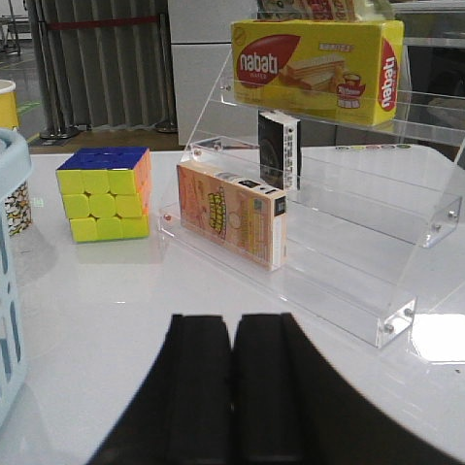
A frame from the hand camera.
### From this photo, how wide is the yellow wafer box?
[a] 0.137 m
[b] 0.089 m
[b] 0.089 m

